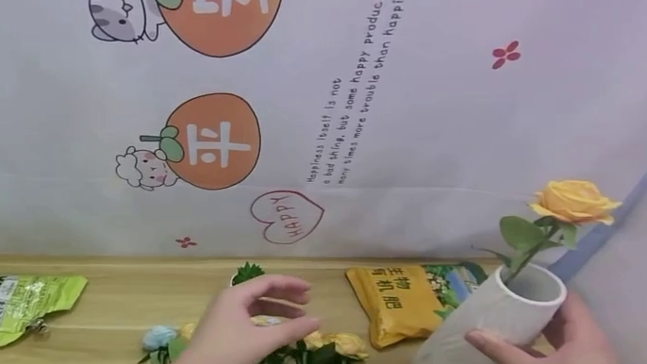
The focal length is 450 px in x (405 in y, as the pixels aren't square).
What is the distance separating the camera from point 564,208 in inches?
17.09

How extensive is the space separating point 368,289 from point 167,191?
1.138 feet

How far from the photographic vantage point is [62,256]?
0.69 meters

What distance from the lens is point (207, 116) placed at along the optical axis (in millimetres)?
547

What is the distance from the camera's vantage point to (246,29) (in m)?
0.48

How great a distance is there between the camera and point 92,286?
0.64m

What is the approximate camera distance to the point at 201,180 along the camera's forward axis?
0.61 m

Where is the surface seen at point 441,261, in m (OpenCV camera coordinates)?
(0.199, 0.155, 0.838)

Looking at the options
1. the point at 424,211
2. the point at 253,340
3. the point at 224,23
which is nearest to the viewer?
the point at 253,340

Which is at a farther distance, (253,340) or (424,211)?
(424,211)

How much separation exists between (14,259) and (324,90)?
598 millimetres

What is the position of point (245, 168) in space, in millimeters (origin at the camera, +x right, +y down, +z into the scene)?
(-104, -21, 609)

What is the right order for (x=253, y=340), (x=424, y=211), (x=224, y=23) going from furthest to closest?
(x=424, y=211), (x=224, y=23), (x=253, y=340)

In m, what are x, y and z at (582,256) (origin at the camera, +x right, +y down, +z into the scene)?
(0.395, 0.136, 0.819)

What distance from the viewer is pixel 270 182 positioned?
25.00 inches

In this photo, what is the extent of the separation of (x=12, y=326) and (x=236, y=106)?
0.46 m

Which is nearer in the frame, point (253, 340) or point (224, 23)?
point (253, 340)

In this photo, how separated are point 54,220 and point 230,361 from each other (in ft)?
1.43

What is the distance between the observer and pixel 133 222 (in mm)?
661

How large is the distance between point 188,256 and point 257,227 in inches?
6.10

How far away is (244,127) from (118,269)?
35.9 centimetres

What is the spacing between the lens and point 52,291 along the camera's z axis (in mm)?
587
